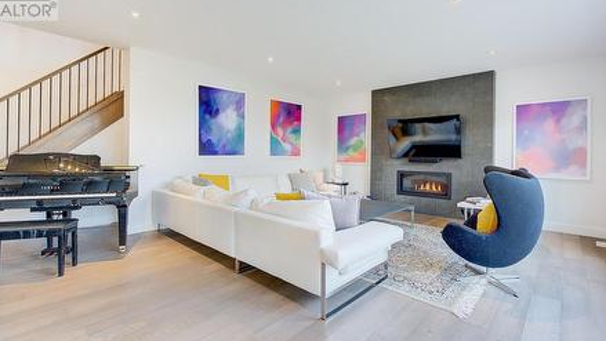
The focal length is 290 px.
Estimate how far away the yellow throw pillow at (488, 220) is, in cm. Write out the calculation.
Edges: (489, 201), (486, 234)
Real span ≈ 32.1 cm
Apparent span = √((489 − 486)² + (234 − 201)²) = 33 px
Depth = focal length × real span ÷ apparent span = 290 × 32.1 ÷ 33 = 282.1 cm
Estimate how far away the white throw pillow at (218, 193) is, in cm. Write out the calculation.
Edges: (203, 190), (228, 199)
Real span ≈ 31.0 cm
Apparent span = √((228 − 203)² + (199 − 190)²) = 27 px
Depth = focal length × real span ÷ apparent span = 290 × 31.0 ÷ 27 = 333.0 cm
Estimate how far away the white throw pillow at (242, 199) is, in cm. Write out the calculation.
Edges: (228, 196), (257, 196)
Real span ≈ 30.3 cm
Apparent span = 257 − 228 = 29 px
Depth = focal length × real span ÷ apparent span = 290 × 30.3 ÷ 29 = 303.0 cm
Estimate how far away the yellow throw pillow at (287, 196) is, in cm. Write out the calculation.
Edges: (274, 196), (303, 196)
Real span ≈ 29.6 cm
Apparent span = 303 − 274 = 29 px
Depth = focal length × real span ÷ apparent span = 290 × 29.6 ÷ 29 = 296.0 cm
